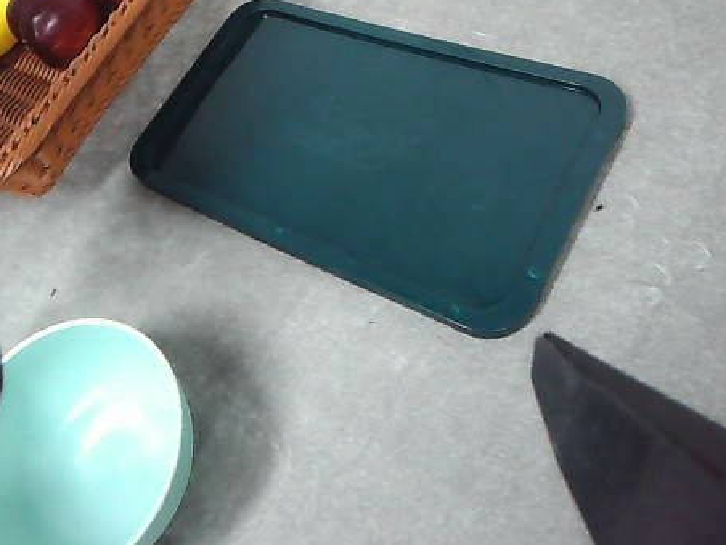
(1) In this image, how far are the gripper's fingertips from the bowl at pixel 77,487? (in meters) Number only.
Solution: 0.288
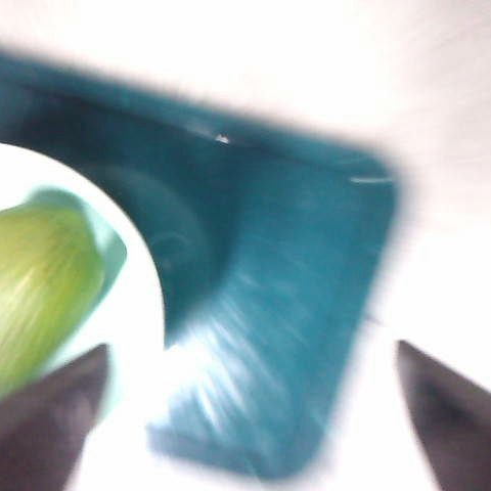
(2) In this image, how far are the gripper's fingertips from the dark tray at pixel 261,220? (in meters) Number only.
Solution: 0.082
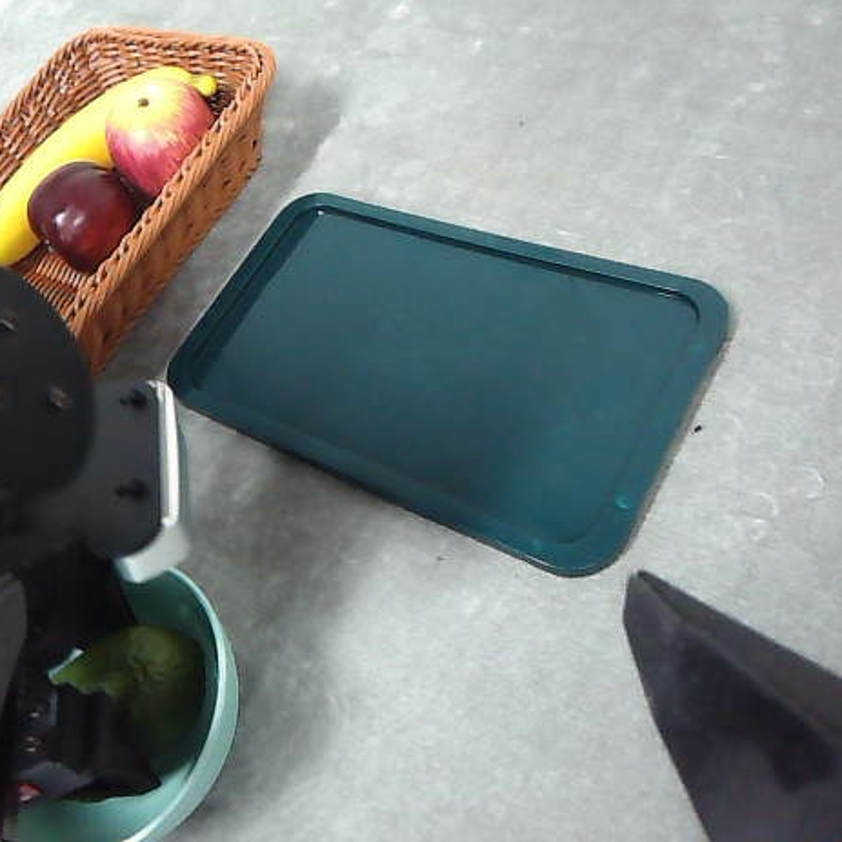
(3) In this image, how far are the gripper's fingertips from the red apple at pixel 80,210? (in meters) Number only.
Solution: 0.417
